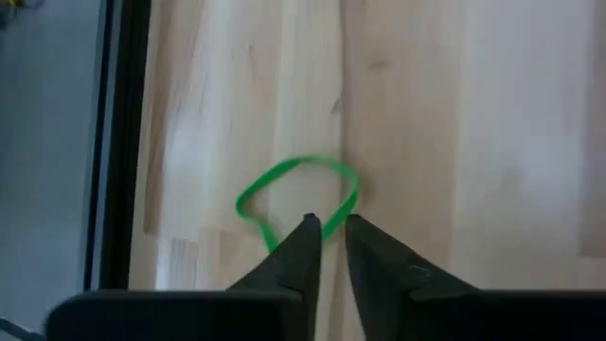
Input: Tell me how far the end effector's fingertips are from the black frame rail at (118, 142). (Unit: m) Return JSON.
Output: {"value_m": 0.148}
